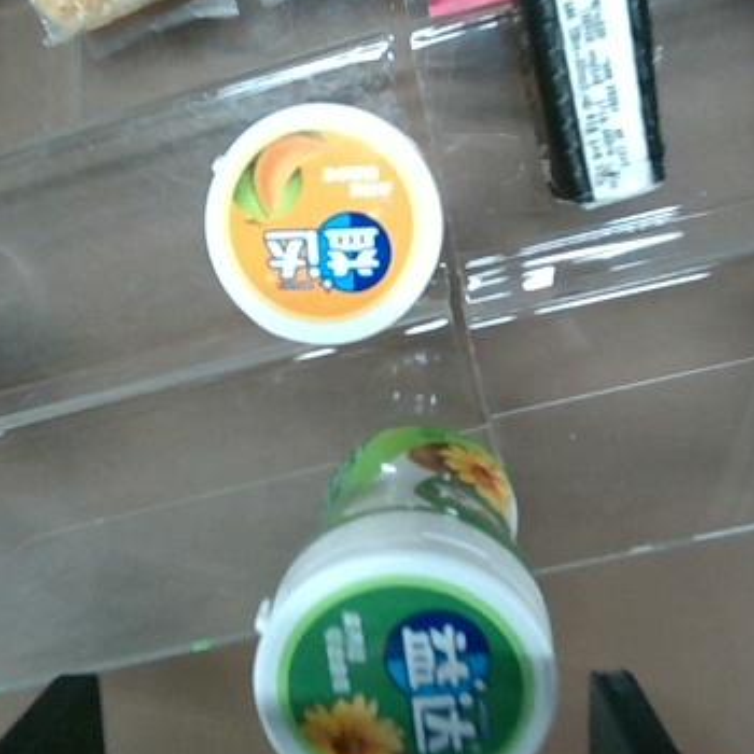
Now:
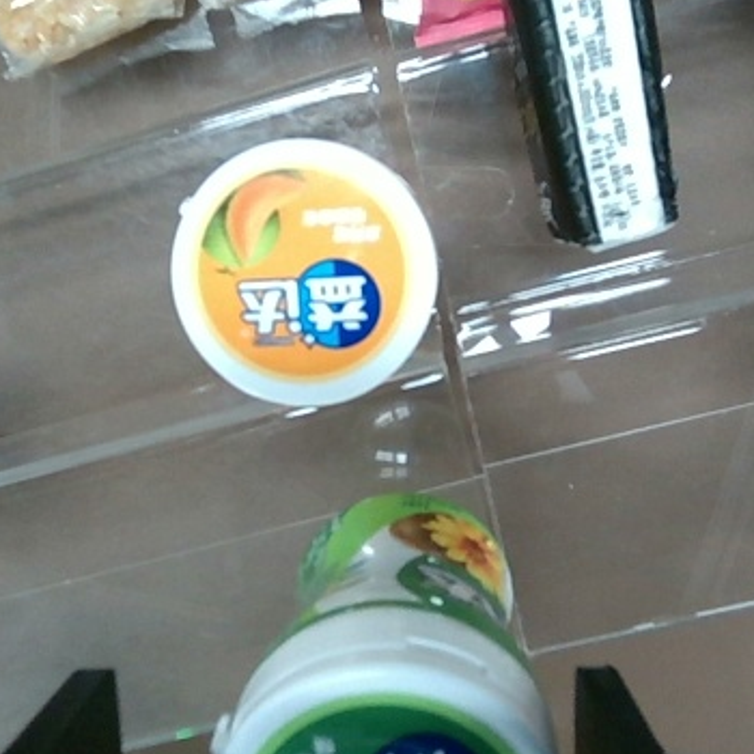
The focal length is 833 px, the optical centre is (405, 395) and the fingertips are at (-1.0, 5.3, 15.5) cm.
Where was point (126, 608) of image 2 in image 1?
[161, 530]
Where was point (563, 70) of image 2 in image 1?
[561, 41]
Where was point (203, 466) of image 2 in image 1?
[231, 401]
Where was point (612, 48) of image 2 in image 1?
[606, 21]
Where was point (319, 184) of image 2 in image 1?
[338, 144]
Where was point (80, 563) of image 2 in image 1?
[120, 488]
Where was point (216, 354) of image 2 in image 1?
[244, 296]
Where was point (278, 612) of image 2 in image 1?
[301, 537]
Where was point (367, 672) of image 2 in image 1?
[388, 559]
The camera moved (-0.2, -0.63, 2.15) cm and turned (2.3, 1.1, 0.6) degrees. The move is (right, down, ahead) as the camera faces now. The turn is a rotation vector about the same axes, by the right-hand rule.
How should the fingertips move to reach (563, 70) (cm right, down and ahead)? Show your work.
Match in image 1: (561, 41)
Lens distortion: small
Corrected for the turn = (561, 41) rotated by (-2.3, -1.1, -0.6) degrees = (539, 79)
Disparity in x = 539 - 563 = -24 px
Pixels from centre = 539 - 405 = 134 px
Depth = (focal length * move right - pixels from centre * move ahead) / disparity = (833 * (-0.2) - 134 * 2.15) / (-24) = (-166.6 - 288.1) / (-24) = -454.7 / (-24) = 18.9 cm
Right of the camera = (x - centre x) * depth / focal length = (563 - 405) * 18.9 / 833 = 3.6 cm
Down from the camera = (y - centre y) * depth / focal length = (70 - 395) * 18.9 / 833 = -7.4 cm
Offset = (right, down, depth) - fingertips = (3.6, -7.4, 18.9) - (-1.0, 5.3, 15.5) = (4.6, -12.7, 3.4) cm
Would closing now pinch that exact spot? no
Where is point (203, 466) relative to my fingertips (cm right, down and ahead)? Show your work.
Match in image 1: (231, 401)
Lens distortion: small
Corrected for the turn = (231, 401) rotated by (-2.3, -1.1, -0.6) degrees = (214, 436)
Disparity in y = 436 - 466 = -30 px
Pixels from centre = 436 - 395 = 41 px
Depth = (focal length * move down - pixels from centre * move ahead) / disparity = (833 * (-0.63) - 41 * 2.15) / (-30) = (-524.79 - 88.15) / (-30) = -612.94 / (-30) = 20.4 cm
Right of the camera = (x - centre x) * depth / focal length = (203 - 405) * 20.4 / 833 = -4.9 cm
Down from the camera = (y - centre y) * depth / focal length = (466 - 395) * 20.4 / 833 = 1.7 cm
Offset = (right, down, depth) - fingertips = (-4.9, 1.7, 20.4) - (-1.0, 5.3, 15.5) = (-3.9, -3.6, 4.9) cm
Would closing now pinch that exact spot? no
